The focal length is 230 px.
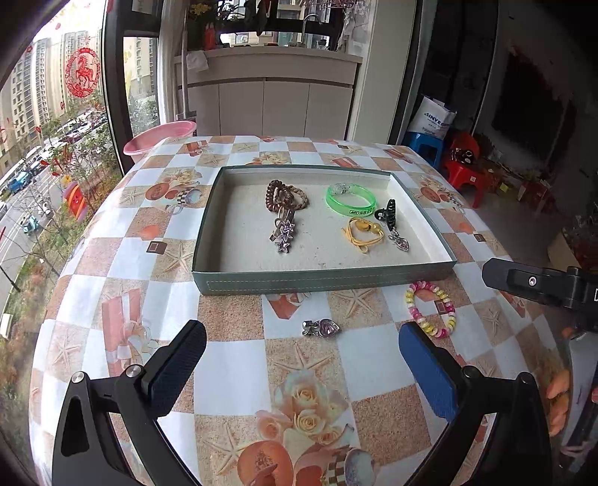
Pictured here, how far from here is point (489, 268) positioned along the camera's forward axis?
0.111m

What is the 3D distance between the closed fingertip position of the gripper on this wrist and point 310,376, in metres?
0.076

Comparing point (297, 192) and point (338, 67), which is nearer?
point (297, 192)

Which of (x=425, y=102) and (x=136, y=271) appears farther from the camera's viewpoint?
(x=425, y=102)

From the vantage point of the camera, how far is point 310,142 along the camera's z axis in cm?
51.1

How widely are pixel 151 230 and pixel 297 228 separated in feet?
0.641

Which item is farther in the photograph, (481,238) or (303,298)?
(481,238)

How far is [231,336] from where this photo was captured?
18.9 centimetres

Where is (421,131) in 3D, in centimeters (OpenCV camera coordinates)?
(87.4, -91.4, 134.4)

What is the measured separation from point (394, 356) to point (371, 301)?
62mm

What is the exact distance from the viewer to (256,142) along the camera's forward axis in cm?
49.4

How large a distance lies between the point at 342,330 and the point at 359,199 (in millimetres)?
220

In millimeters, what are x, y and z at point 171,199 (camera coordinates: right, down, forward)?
(-199, -86, 305)

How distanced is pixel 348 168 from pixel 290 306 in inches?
10.06

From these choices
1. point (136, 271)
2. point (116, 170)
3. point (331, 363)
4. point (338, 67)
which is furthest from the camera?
point (338, 67)

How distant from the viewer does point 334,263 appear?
0.252 metres

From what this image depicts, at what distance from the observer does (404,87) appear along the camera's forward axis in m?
1.076

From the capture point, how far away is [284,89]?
1.169m

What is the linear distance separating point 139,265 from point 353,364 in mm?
248

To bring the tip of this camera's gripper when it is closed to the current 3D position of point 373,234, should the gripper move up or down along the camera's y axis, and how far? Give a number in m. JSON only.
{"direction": "up", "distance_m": 0.062}

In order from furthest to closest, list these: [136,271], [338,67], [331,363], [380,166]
[338,67], [380,166], [136,271], [331,363]

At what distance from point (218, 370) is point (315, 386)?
0.263 feet

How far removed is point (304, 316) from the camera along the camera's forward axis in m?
0.209

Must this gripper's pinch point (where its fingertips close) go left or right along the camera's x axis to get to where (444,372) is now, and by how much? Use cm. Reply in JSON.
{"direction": "right", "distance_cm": 5.2}

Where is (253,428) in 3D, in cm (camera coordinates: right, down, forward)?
(-3.6, 13.0, 13.6)

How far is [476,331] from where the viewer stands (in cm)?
20.5

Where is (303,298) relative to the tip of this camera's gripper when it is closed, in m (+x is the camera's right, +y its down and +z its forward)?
(0.002, 0.007, 0.092)
